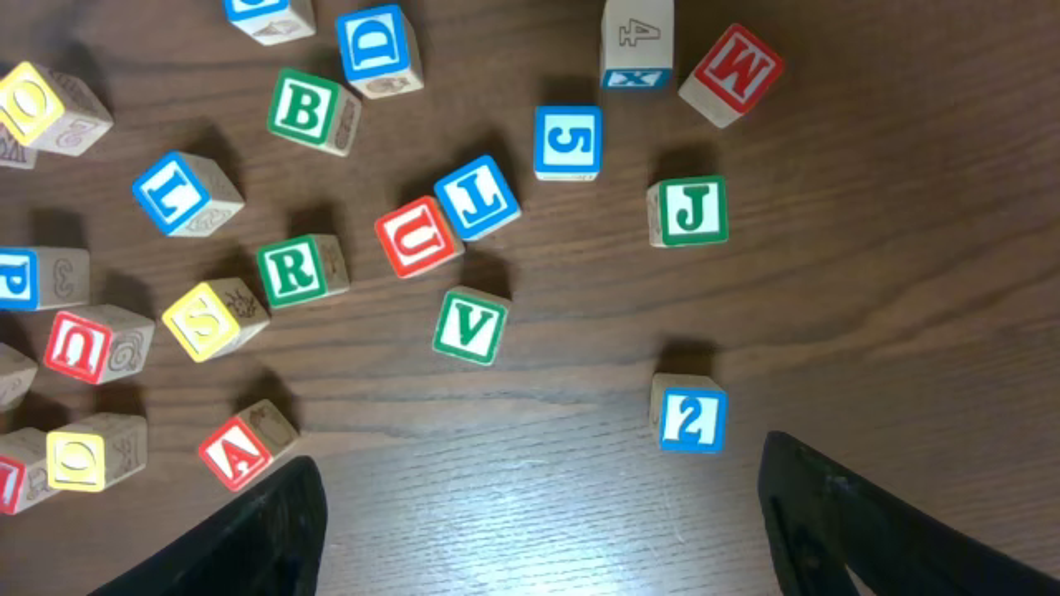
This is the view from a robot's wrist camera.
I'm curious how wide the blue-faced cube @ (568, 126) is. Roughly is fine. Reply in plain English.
I'd estimate 3 centimeters.
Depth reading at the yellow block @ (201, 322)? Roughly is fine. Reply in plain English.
It's 26 centimeters away.
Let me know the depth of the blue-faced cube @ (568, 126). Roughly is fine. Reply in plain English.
24 centimeters.
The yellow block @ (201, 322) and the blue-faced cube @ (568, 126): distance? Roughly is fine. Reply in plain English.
I'd say 20 centimeters.
